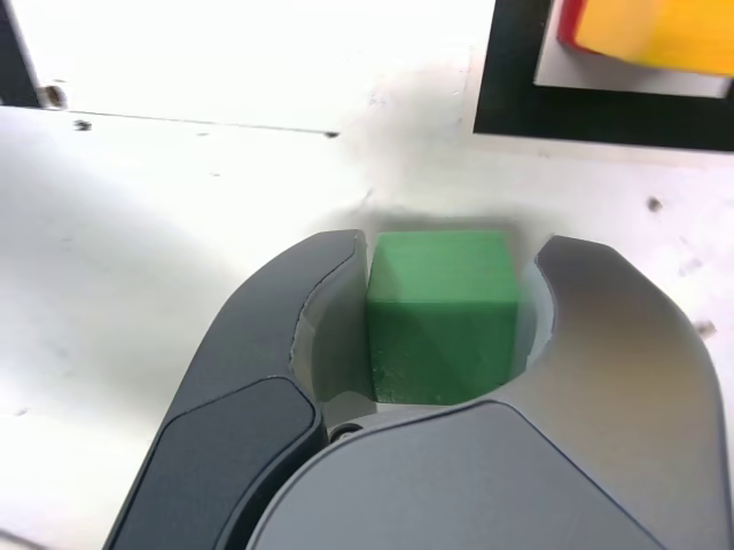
Prompt: What distance is the surface at (195, 22) from the camera at in mm?
Response: Approximately 155 millimeters.

Prompt: From this vantage point, how far off is the small green cube in mm?
Response: Approximately 118 millimeters.

Prompt: How far away does the surface at (608, 201) sit from the point where this was shot in mm?
Response: Approximately 172 millimeters.

